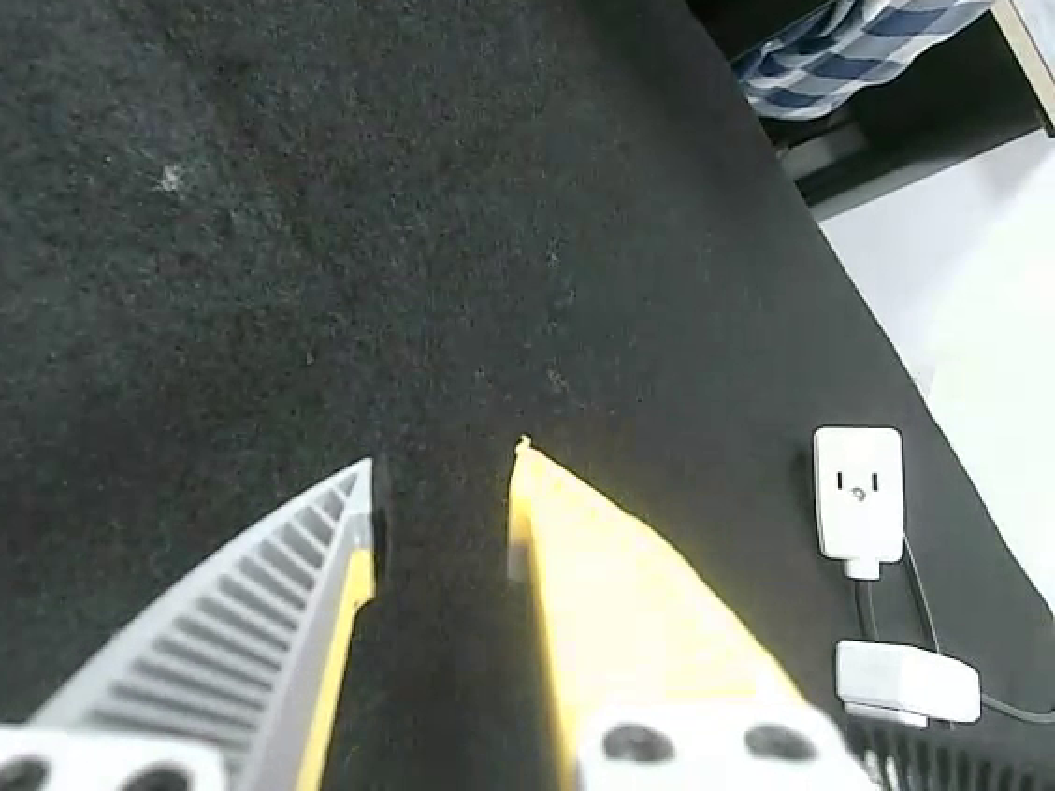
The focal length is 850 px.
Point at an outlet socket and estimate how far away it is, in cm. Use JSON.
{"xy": [859, 488], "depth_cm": 31.2}
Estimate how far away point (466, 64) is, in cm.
26.7
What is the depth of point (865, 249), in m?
1.46
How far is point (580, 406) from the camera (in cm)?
25.4
